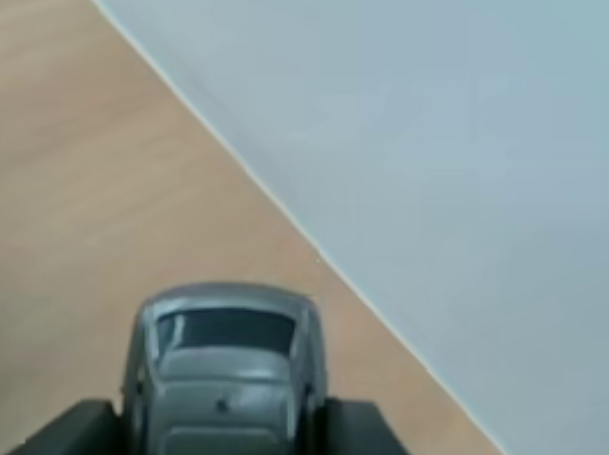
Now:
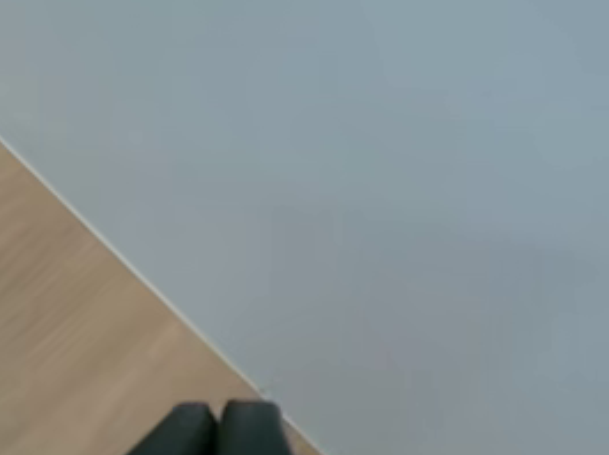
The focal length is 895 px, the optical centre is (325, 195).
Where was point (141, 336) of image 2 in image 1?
[420, 438]
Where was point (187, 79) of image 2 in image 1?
[596, 93]
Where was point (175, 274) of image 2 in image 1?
[479, 360]
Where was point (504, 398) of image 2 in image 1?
out of view
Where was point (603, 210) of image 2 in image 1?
out of view
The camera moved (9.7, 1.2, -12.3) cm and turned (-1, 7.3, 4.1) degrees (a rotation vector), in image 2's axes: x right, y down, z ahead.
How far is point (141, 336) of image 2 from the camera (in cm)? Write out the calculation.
Same point in image 1: (420, 438)
Lens distortion: small
Corrected for the turn = (420, 438) rotated by (1, -7.3, -4.1) degrees = (322, 417)
Shift in x = 322 - 141 = 181 px
Pixels from centre = 322 - 325 = -3 px
Depth = (focal length * move right - pixels from centre * move ahead) / shift = (895 * 9.7 - (-3) * (-12.3)) / 181 = (8681.5 - 36.9) / 181 = 8644.6 / 181 = 47.8 cm
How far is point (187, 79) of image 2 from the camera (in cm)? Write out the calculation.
Same point in image 1: (596, 93)
Lens distortion: small
Corrected for the turn = (596, 93) rotated by (1, -7.3, -4.1) degrees = (468, 66)
Shift in x = 468 - 187 = 281 px
Pixels from centre = 468 - 325 = 143 px
Depth = (focal length * move right - pixels from centre * move ahead) / shift = (895 * 9.7 - 143 * (-12.3)) / 281 = (8681.5 - (-1758.9)) / 281 = 10440.4 / 281 = 37.2 cm
